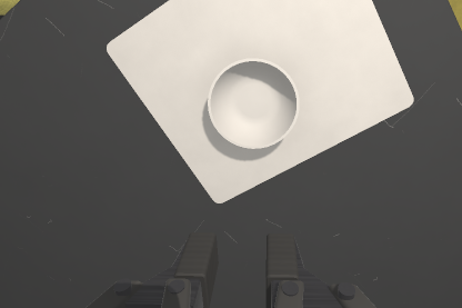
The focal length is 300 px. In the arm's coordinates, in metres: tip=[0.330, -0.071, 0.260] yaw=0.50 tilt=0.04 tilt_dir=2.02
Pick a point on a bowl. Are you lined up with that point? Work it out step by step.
Bowl: pixel (253, 103)
Where the gripper would land: (260, 100)
Offset right in the picture ≈ -0.008 m
Offset up in the picture ≈ -0.005 m
Picture right, in the arm's axes = (cos(yaw), sin(yaw)) = (cos(0.50), sin(0.50)) = (0.878, 0.479)
Picture up, in the arm's axes = (-sin(yaw), cos(yaw)) = (-0.479, 0.878)
Move = offset right × picture right + offset up × picture up = -0.008 × (0.878, 0.479) + (-0.005) × (-0.479, 0.878) = (-0.005, -0.008) m
Goal = tip + move = (0.330, -0.071) + (-0.005, -0.008) = (0.325, -0.079) m
Distance to move = √((-0.005)² + (-0.008)²) = 0.009 m
Lined up (within 0.02 m)? 0.009 < 0.02, so yes
